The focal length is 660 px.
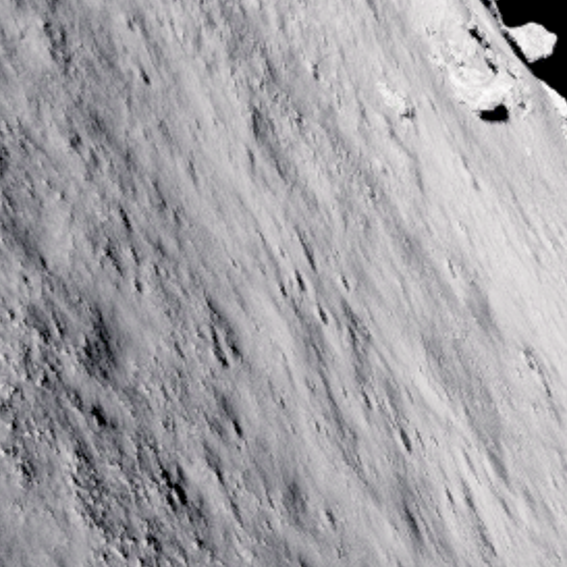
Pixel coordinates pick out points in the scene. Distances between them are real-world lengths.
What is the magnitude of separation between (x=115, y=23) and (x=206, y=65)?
11.0 feet

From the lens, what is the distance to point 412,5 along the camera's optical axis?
123 feet

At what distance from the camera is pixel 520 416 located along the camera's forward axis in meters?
21.4

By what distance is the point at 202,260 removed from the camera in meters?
13.0

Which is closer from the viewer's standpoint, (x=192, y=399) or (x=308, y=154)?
(x=192, y=399)

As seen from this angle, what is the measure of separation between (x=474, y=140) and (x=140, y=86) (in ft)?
80.8

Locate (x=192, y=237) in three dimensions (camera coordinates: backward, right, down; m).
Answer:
(-13.17, -1.75, -0.84)

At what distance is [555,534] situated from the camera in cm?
1874

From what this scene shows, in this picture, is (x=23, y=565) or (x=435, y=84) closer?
(x=23, y=565)

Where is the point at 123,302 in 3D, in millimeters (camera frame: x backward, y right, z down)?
(-10320, -2429, 326)

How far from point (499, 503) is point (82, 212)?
1343 centimetres

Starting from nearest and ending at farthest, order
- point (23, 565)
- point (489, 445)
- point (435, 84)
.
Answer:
point (23, 565) < point (489, 445) < point (435, 84)

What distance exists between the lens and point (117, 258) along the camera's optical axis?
35.5ft

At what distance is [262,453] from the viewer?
36.1ft

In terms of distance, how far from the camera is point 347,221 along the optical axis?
20.4m

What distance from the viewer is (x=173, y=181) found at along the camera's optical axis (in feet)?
45.2

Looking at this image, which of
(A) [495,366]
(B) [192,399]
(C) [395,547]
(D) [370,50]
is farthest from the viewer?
(D) [370,50]

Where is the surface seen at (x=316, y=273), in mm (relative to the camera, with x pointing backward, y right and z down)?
(-16949, 877, -206)

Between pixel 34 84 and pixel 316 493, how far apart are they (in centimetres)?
852

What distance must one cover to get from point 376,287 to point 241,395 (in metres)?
8.84

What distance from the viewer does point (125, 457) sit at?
8.53 m

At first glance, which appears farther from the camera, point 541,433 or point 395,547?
point 541,433

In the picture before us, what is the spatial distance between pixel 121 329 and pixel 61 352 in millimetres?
1327
